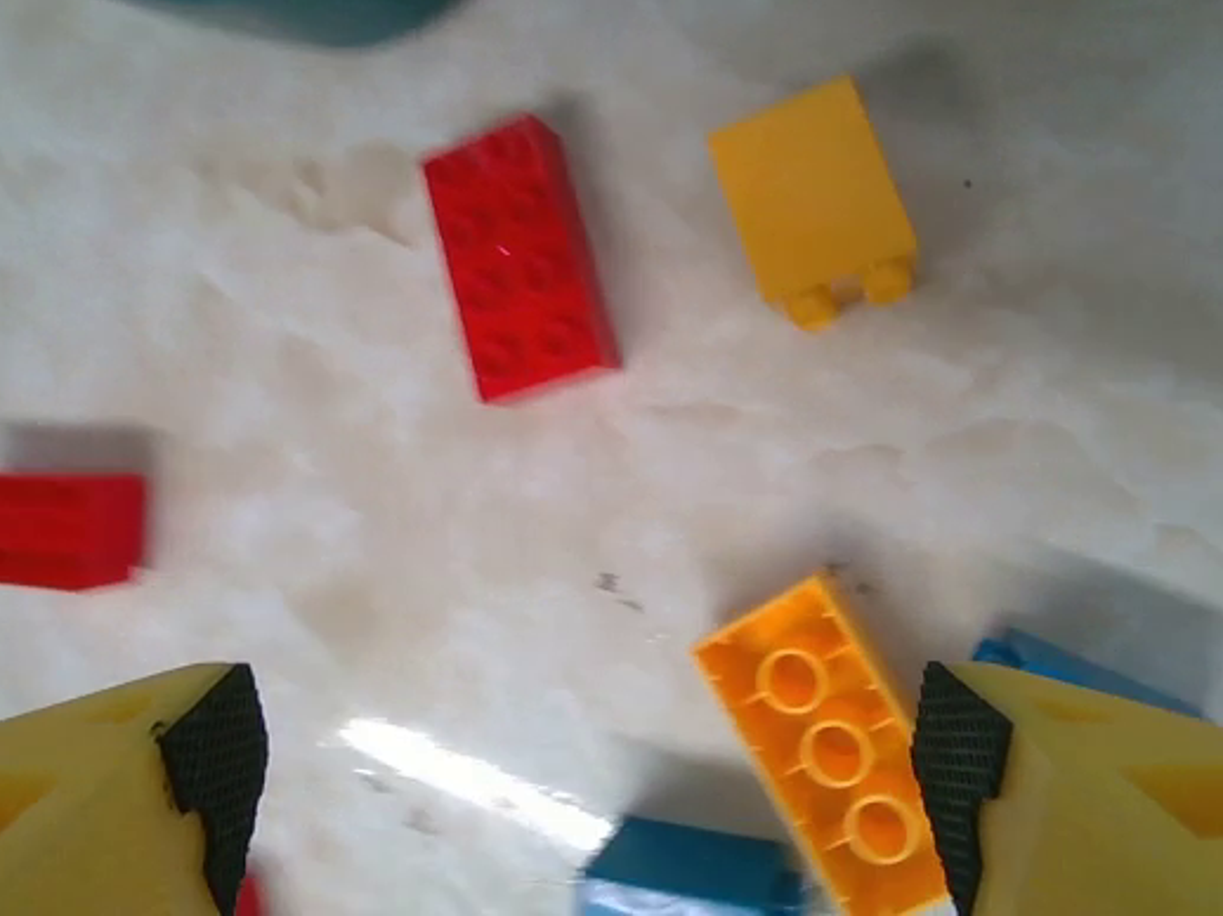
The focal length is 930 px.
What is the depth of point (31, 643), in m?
0.284
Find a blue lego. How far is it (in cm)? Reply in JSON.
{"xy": [657, 867], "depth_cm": 19.4}
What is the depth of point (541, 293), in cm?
21.6
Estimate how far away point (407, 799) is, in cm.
23.8
